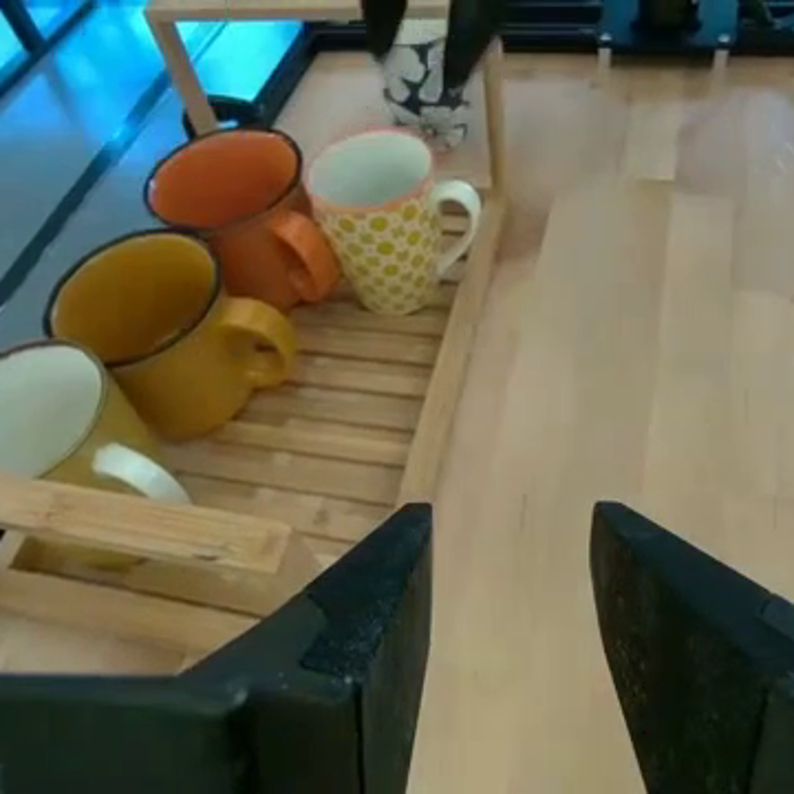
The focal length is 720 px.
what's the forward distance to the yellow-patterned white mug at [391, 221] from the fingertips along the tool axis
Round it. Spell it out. fourteen inches
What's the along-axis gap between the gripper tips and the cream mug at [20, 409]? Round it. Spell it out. ten inches
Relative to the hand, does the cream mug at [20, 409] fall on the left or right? left
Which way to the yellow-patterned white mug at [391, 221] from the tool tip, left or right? left
